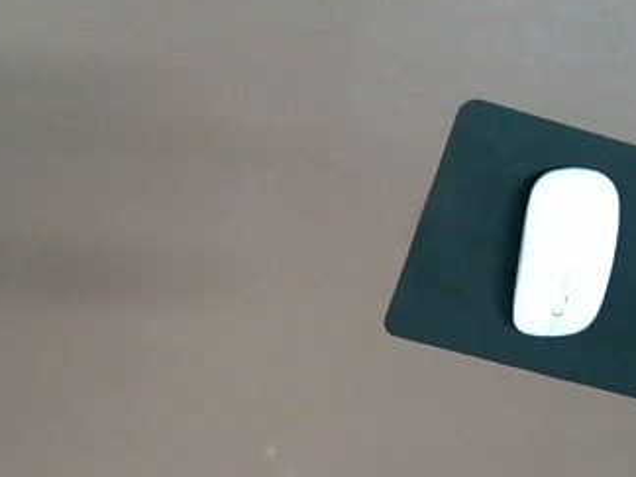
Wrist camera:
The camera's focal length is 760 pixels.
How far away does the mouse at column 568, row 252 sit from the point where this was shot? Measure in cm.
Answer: Looks like 47.1 cm.
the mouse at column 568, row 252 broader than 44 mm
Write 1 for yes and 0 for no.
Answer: 1
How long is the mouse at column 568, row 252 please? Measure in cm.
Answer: Estimated 11.0 cm.
